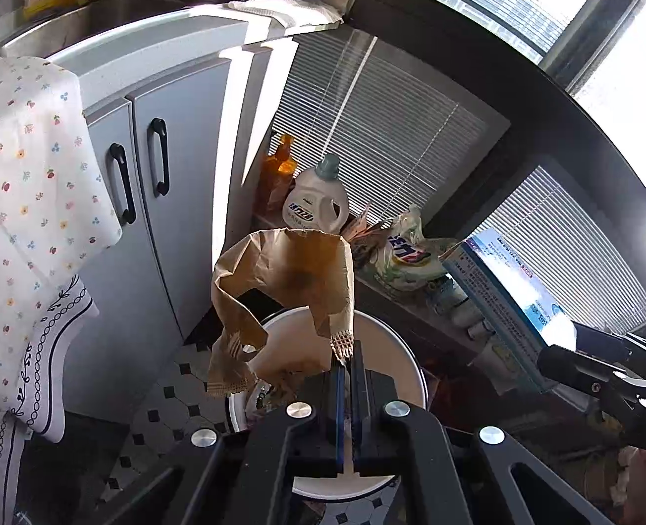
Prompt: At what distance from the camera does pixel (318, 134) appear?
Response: It's roughly 28.2 inches from the lens.

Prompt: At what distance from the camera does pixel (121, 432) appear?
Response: It's roughly 25.0 inches from the lens.

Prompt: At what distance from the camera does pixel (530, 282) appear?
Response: It's roughly 6.3 inches from the lens.

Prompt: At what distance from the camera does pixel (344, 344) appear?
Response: It's roughly 4.4 inches from the lens.

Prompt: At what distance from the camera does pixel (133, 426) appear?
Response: It's roughly 28.4 inches from the lens.

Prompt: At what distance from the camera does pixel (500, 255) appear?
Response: It's roughly 6.4 inches from the lens.

